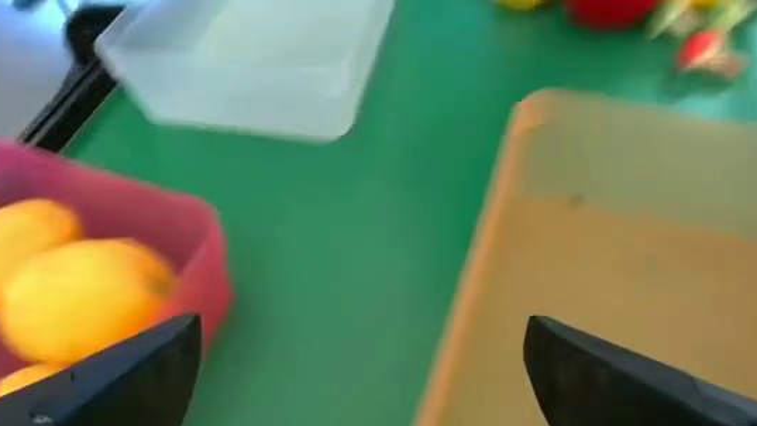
Plotting raw top-origin pixel (x, y) centers on a standard y-up chart, which point sits nearer the chart's bottom, the yellow lemon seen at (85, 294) or the orange oval plastic fruit seen at (34, 224)?
Answer: The orange oval plastic fruit
Going from the top of the image toward the bottom, which do you get to later: the yellow lemon or the orange oval plastic fruit seen at (34, 224)?
Answer: The yellow lemon
Gripper's leading side when heading for the orange oval plastic fruit seen at (34, 224), camera view: right or left?
Answer: Left
Which image half, right or left, should the arm drop a lid in so it is on the other side from the yellow lemon?
Answer: Right
